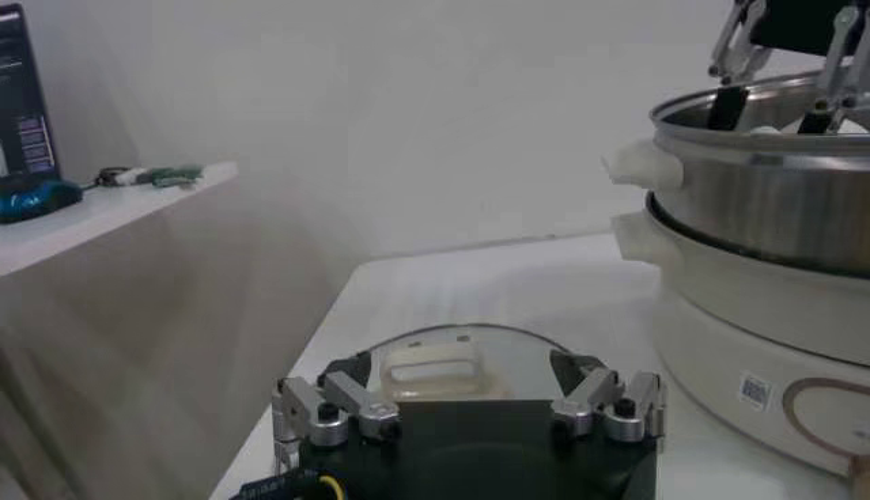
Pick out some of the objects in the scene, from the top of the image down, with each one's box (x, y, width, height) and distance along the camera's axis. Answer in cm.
stainless steel steamer pot: [608, 73, 262, 204], 23.1 cm
white electric cooker: [613, 212, 257, 264], 28.1 cm

